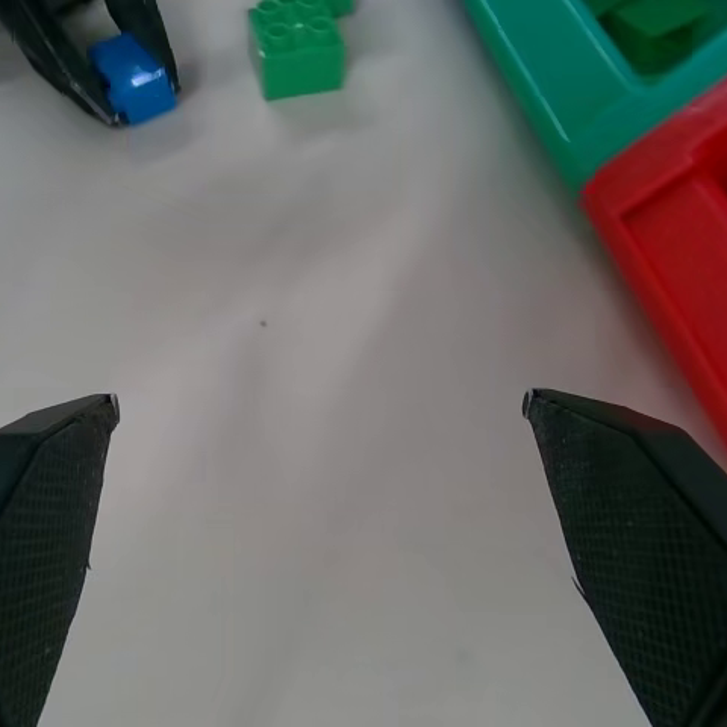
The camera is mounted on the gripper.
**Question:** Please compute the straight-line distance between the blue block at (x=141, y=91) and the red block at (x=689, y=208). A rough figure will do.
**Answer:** Estimated: 7 inches.

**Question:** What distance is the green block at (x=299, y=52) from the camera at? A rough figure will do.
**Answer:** The depth is 9 inches.

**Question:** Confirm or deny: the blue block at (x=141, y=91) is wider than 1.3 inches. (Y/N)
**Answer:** N

